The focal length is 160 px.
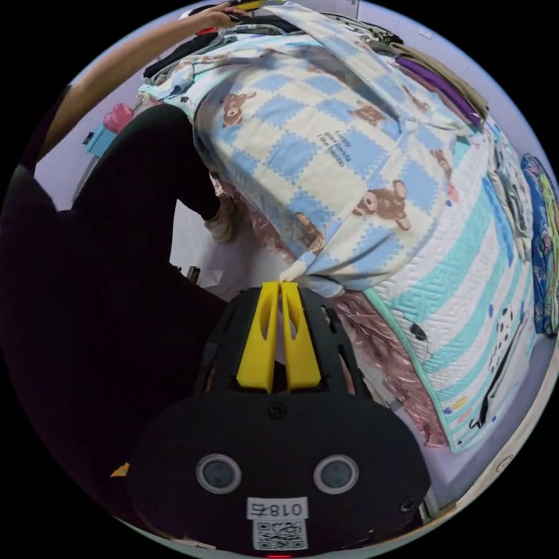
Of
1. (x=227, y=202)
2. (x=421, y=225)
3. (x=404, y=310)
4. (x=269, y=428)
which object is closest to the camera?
(x=269, y=428)

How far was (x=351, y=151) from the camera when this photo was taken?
0.167 metres

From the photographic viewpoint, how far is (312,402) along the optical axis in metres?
0.046

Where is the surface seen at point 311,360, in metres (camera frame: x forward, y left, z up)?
(0.066, -0.013, -0.033)

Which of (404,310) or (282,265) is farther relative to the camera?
(282,265)

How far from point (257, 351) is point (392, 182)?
0.256 m

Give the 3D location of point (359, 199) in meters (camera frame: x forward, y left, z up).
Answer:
(0.183, -0.103, 0.111)

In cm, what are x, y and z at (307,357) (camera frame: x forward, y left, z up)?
(6.8, -1.2, -3.2)

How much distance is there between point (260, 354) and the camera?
0.226 feet

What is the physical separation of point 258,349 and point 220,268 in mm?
771

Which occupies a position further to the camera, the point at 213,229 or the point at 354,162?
the point at 213,229

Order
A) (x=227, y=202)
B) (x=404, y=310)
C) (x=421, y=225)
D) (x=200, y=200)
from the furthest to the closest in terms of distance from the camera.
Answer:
(x=227, y=202) → (x=200, y=200) → (x=404, y=310) → (x=421, y=225)

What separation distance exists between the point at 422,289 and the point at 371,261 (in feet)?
0.299

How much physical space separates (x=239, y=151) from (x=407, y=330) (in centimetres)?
40.5

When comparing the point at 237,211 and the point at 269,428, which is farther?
the point at 237,211

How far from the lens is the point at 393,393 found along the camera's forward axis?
2.184ft

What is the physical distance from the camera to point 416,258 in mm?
179

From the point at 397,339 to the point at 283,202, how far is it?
0.989ft

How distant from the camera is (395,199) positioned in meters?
0.171

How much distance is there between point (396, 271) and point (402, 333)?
0.374ft

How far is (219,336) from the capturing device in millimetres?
75

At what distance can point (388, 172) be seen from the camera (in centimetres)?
16.7

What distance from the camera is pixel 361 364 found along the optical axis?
0.762 meters
